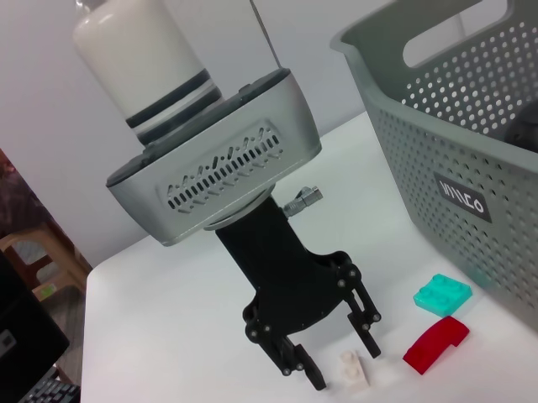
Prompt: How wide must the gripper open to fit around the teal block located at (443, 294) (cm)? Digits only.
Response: 3.3

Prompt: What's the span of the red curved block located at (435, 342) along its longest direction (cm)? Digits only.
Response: 4.8

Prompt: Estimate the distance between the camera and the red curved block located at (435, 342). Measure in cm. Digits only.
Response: 35.5

